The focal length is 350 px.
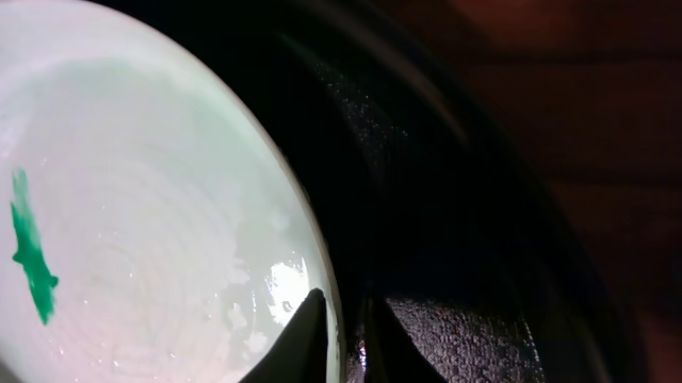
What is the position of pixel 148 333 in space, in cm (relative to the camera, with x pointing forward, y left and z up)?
(13.0, 7.2, -5.5)

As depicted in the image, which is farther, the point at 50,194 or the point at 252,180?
the point at 50,194

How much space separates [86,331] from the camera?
13.9 cm

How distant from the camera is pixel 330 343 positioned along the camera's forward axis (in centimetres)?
10.6

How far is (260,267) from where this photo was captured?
11.4 centimetres

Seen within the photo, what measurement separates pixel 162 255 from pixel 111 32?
0.252 feet

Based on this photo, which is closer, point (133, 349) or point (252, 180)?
point (252, 180)

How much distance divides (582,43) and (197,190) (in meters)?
0.117

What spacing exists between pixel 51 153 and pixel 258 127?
0.282 feet

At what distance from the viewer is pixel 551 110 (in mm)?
88

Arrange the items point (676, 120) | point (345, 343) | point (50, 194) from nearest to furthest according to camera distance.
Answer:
point (676, 120), point (345, 343), point (50, 194)

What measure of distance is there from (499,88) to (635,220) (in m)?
0.048

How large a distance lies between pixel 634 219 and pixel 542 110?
0.036 m

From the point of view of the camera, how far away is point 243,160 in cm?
10.9

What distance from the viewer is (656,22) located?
8.0 cm

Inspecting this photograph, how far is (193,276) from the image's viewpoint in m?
0.121

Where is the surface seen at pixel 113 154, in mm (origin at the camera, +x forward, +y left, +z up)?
(122, 79, 13)

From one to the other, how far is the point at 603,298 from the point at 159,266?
13.9 centimetres

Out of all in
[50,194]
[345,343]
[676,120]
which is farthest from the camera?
[50,194]

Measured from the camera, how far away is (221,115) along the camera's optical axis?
10.9 cm

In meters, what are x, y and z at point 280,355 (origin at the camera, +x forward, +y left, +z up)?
(0.067, 0.011, -0.032)

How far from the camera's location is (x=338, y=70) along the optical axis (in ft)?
0.324

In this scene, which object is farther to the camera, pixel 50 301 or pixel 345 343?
pixel 50 301
